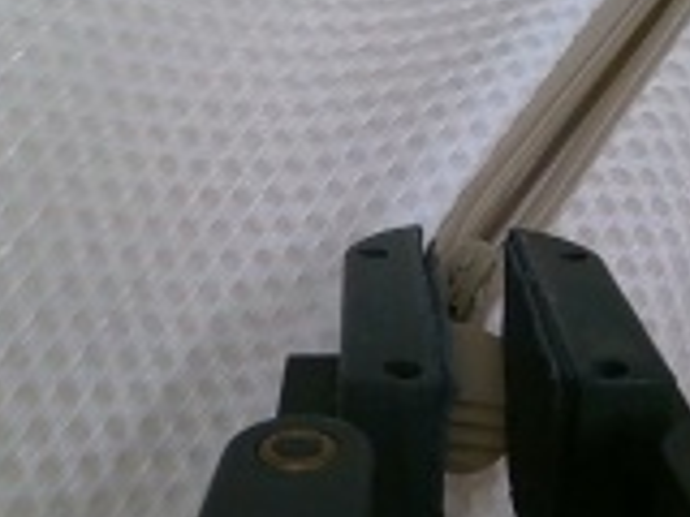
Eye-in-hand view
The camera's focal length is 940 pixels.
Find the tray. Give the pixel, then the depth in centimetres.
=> Tray not found.
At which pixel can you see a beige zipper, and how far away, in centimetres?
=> (x=605, y=53), 15.0 cm
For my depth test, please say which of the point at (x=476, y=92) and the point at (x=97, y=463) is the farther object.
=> point at (x=476, y=92)
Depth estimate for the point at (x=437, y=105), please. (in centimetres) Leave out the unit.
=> 14.3
